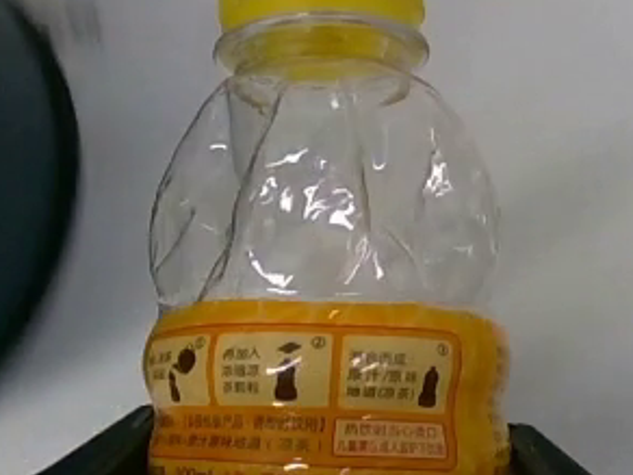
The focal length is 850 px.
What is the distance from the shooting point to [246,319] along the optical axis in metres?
0.120

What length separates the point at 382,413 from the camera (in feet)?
0.372

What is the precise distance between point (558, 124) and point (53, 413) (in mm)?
214

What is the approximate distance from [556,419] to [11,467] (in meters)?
0.194

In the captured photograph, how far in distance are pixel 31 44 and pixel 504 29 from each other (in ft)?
0.588

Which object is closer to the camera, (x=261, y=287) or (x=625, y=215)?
(x=261, y=287)

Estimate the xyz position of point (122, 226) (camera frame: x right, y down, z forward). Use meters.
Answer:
(-0.072, -0.003, 0.326)

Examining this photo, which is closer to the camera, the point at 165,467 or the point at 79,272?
the point at 165,467

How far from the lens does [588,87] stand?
327 mm

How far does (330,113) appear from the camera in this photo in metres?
0.142

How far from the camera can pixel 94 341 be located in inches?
12.33

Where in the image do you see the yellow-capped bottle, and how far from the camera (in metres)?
[330, 445], 0.112 metres

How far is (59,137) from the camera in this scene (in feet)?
1.075

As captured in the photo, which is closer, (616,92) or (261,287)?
(261,287)

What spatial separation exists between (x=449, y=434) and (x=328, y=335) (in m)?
0.022

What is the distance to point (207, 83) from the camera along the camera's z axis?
13.42 inches

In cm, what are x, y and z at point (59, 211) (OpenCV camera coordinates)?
(-9.3, -0.9, 32.0)

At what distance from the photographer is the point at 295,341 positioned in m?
0.116
